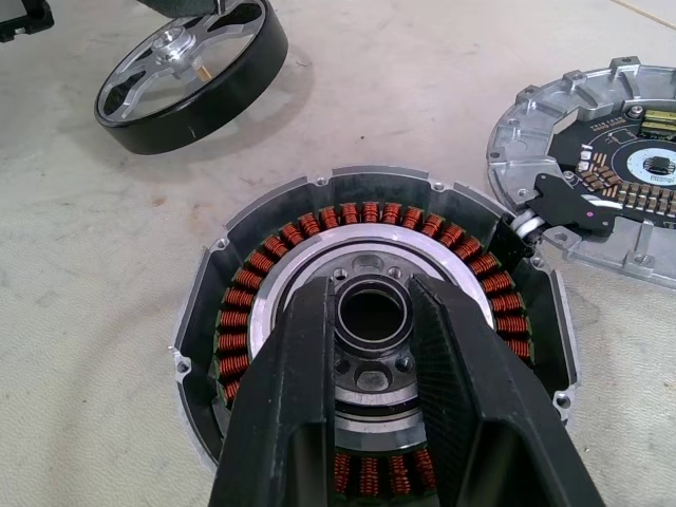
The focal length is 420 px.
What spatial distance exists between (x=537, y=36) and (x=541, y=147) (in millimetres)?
100

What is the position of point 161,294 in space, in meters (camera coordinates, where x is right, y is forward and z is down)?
(-0.053, 0.127, 0.012)

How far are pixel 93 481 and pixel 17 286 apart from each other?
0.229ft

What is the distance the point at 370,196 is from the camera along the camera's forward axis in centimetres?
12.3

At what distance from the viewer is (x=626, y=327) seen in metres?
0.114

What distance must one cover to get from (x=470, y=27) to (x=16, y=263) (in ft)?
0.694

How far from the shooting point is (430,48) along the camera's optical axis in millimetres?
190

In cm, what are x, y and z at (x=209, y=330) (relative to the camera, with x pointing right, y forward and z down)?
(-3.1, 10.3, 1.9)

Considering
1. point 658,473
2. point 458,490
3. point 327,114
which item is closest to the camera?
point 458,490

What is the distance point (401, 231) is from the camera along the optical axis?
0.366 ft

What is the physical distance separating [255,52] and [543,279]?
109mm

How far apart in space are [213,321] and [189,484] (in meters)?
0.040

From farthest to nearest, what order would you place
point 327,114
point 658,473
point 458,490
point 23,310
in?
point 327,114 → point 23,310 → point 658,473 → point 458,490

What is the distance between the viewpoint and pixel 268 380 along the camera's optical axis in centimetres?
6.1

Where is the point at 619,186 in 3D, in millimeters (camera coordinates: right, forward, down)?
(77, 112, -18)

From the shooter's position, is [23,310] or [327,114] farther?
[327,114]

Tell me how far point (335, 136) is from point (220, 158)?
0.149ft

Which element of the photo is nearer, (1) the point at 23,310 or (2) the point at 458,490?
(2) the point at 458,490

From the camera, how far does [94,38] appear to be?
0.206m

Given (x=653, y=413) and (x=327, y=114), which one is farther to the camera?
(x=327, y=114)

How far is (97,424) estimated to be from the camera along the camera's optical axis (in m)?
0.108

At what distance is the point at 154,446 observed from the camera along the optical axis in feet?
0.344

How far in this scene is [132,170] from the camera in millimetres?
158
